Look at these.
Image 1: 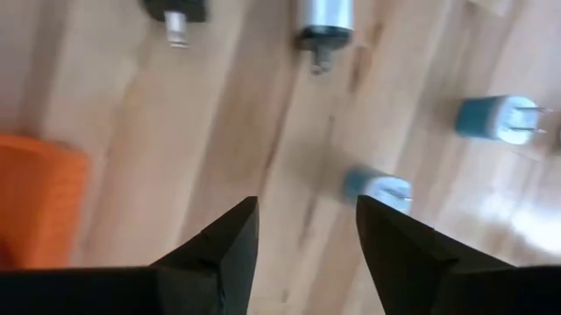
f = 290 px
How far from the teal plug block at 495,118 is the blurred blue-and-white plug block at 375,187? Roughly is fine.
approx. 9 cm
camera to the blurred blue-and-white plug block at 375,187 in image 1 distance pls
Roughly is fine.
approx. 17 cm
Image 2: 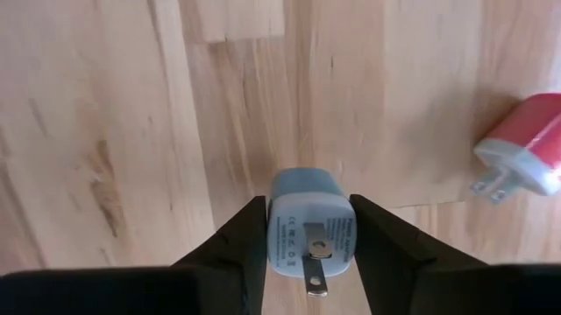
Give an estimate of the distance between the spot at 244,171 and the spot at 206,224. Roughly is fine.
approx. 3 cm
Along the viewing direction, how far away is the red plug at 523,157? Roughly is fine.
approx. 11 cm
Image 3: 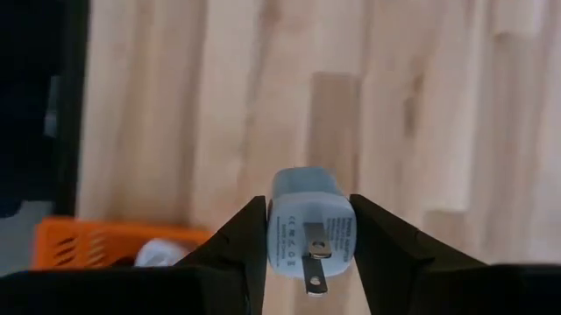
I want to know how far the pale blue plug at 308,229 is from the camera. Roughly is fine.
approx. 9 cm
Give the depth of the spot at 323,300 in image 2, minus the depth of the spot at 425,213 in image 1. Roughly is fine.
-6 cm
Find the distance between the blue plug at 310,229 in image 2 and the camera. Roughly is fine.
approx. 9 cm
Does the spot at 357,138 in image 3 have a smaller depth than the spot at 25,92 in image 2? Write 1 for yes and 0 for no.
0
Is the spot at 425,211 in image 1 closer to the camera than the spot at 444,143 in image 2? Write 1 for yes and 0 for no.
0
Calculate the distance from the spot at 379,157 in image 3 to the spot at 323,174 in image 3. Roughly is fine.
approx. 13 cm
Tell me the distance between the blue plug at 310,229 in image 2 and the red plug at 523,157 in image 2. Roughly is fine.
approx. 9 cm
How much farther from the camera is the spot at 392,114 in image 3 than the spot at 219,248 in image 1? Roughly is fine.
16 cm
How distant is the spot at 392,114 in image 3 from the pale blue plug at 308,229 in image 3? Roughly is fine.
approx. 17 cm
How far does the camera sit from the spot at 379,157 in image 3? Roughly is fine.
approx. 23 cm
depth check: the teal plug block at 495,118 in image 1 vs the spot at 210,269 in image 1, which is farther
the teal plug block at 495,118 in image 1
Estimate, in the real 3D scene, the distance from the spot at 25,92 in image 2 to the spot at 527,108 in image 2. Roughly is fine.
approx. 22 cm
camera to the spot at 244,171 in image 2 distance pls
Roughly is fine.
approx. 14 cm
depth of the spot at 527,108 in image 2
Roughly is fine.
approx. 12 cm
